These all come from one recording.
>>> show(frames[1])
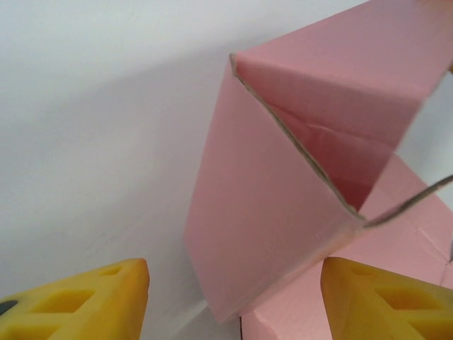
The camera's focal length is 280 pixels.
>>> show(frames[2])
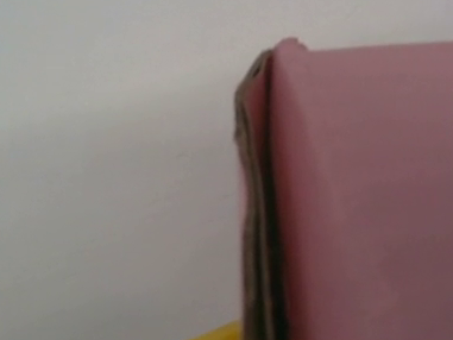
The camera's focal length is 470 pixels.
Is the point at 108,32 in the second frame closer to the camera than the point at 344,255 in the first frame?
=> no
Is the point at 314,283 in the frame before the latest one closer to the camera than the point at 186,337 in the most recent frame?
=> no
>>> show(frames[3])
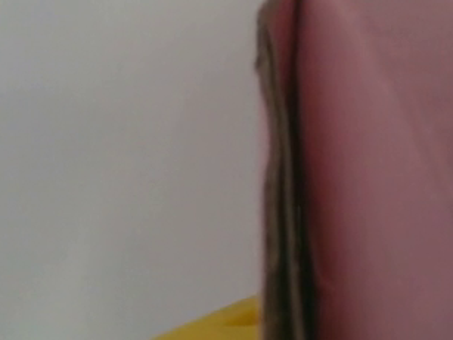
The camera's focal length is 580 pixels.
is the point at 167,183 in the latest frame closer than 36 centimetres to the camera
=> yes
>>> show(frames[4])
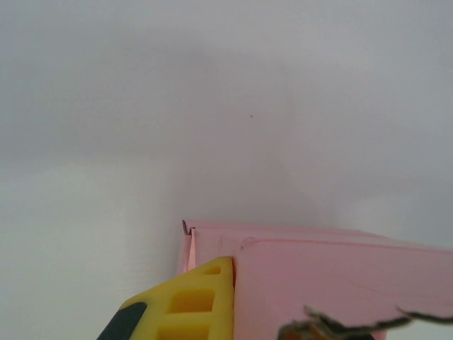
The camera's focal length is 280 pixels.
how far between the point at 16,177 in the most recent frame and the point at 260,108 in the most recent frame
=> approx. 22.2 centimetres
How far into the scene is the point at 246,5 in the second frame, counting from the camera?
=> approx. 21.3 centimetres
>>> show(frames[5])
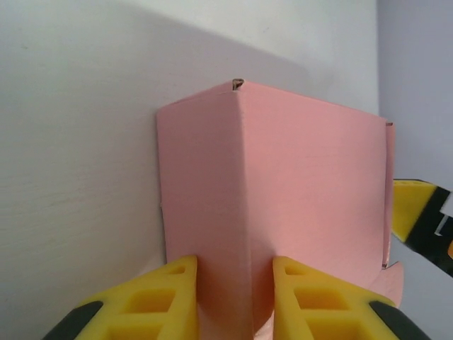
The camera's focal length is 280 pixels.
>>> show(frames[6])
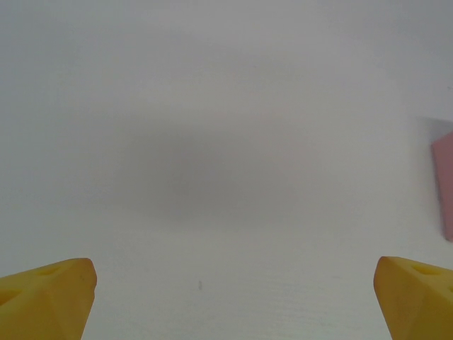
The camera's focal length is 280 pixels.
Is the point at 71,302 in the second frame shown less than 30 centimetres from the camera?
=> yes
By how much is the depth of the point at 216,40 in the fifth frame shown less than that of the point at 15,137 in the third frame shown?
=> 11.2 centimetres
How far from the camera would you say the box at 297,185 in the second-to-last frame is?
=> approx. 10.4 centimetres
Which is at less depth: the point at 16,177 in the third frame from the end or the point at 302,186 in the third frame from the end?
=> the point at 16,177 in the third frame from the end
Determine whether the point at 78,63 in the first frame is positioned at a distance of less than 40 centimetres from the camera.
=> yes
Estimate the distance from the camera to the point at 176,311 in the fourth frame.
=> approx. 7.0 centimetres
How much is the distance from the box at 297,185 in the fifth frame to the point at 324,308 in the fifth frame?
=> approx. 4.4 centimetres
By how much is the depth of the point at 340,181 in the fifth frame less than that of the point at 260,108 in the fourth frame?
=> 14.8 centimetres
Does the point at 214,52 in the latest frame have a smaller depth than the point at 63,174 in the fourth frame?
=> no
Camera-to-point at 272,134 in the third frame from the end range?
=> approx. 28.1 centimetres
